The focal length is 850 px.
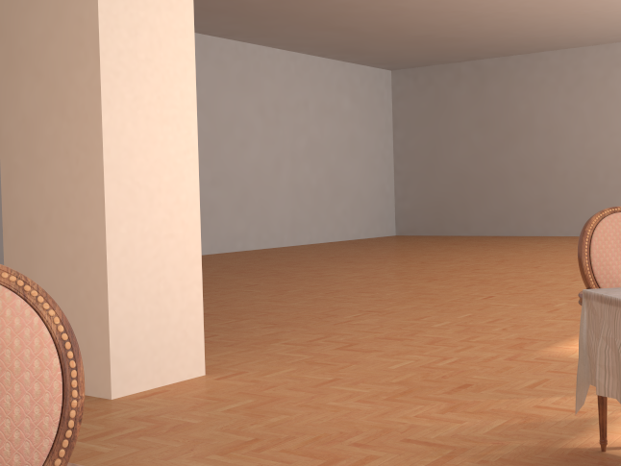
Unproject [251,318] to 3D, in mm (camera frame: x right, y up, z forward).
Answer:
(-488, -712, 7182)

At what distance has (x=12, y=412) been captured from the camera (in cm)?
124

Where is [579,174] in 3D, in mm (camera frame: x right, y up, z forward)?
(5696, 1242, 17706)

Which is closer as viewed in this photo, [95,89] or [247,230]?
[95,89]

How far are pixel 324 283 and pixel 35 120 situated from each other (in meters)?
5.46

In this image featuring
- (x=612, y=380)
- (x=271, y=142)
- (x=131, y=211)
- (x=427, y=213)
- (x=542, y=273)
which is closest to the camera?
(x=612, y=380)

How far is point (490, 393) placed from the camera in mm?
4199

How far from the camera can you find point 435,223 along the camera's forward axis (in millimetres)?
19937

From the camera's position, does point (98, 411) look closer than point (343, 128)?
Yes

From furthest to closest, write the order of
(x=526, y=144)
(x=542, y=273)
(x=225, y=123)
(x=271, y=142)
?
(x=526, y=144), (x=271, y=142), (x=225, y=123), (x=542, y=273)

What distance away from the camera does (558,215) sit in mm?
18031

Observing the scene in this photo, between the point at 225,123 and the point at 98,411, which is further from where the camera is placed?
the point at 225,123

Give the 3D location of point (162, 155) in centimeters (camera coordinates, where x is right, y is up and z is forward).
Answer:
(-80, 42, 469)

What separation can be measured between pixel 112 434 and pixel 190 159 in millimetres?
1691

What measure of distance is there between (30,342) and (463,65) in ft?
61.9

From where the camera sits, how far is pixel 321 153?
1834 centimetres

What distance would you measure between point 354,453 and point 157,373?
1.67 metres

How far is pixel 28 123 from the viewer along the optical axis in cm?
476

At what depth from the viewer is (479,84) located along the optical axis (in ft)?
62.5

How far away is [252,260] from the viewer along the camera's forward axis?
13.8 meters

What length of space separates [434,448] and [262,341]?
2.79 m

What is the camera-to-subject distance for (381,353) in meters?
5.40

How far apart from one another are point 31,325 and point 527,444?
252 cm
